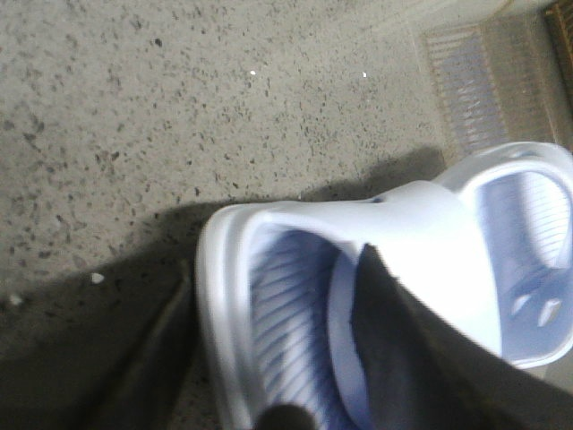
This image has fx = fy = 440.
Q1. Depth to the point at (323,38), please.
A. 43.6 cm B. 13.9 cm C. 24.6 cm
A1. C. 24.6 cm

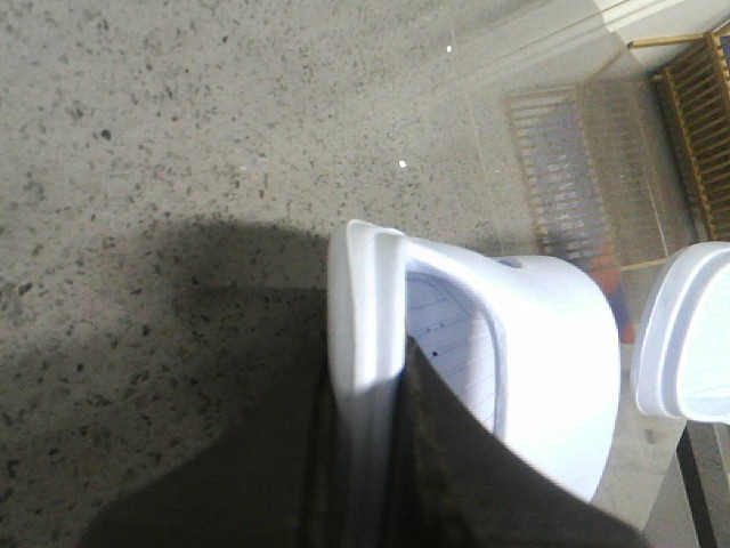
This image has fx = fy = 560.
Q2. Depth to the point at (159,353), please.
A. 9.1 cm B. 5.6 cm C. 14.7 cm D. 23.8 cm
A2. C. 14.7 cm

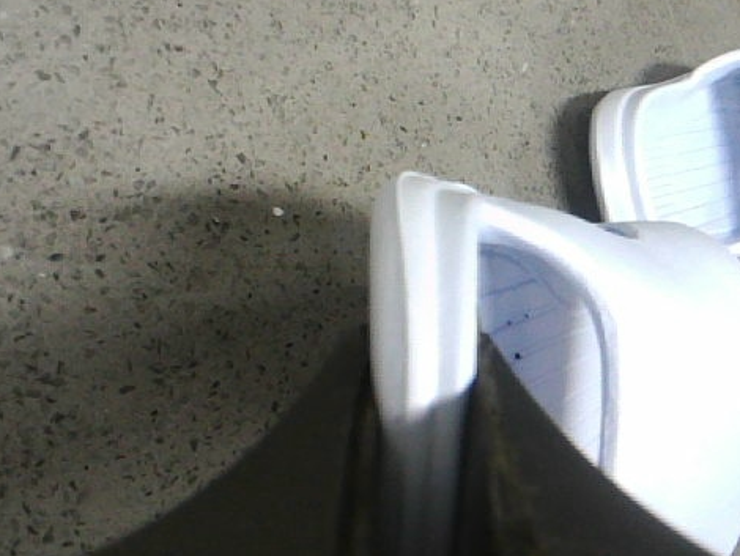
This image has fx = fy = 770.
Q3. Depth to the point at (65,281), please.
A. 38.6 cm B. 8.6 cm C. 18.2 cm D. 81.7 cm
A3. C. 18.2 cm

